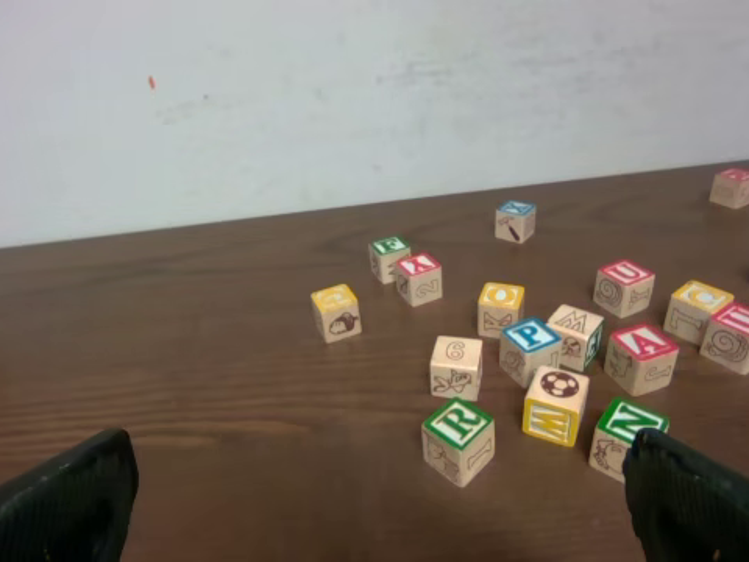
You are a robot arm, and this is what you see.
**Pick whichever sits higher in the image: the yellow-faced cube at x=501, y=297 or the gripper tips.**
The yellow-faced cube at x=501, y=297.

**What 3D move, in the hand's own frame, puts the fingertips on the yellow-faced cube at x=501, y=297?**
Right: 92 millimetres, down: 101 millimetres, forward: 257 millimetres.

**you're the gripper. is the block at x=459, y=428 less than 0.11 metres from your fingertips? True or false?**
False.

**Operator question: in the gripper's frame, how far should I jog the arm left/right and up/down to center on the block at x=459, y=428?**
Right: 46 millimetres, down: 118 millimetres.

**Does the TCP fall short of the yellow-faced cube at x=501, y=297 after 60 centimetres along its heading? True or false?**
False.

